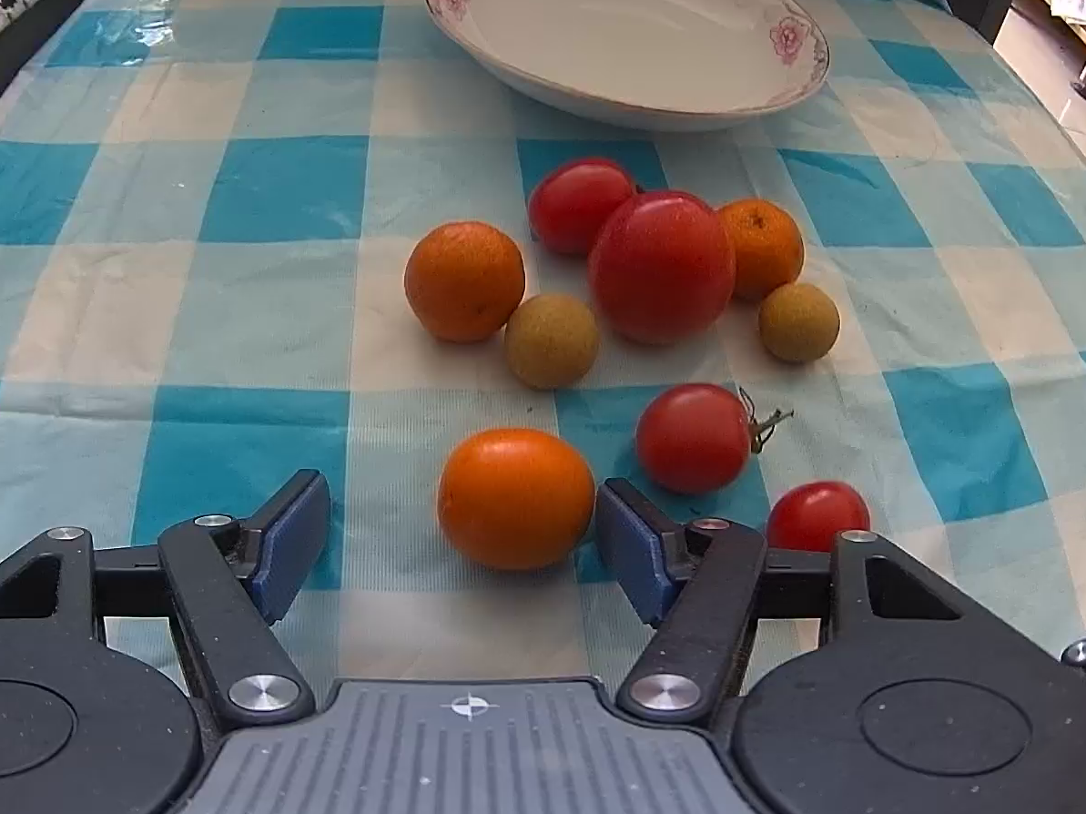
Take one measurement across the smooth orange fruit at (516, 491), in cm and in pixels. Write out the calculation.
True size ≈ 3.2 cm
Endpoints: (516, 427), (516, 572)
Size in pixels = 572 − 427 = 145 px
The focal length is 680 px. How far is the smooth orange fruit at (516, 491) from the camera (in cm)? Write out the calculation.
Depth = focal length × true size / size in pixels = 680 × 3.2 / 145 = 15.0 cm
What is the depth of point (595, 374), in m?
0.190
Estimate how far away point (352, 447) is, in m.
0.172
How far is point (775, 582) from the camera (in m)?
0.094
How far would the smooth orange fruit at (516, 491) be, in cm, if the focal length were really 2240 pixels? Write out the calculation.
Depth = focal length × true size / size in pixels = 2240 × 3.2 / 145 = 49.4 cm
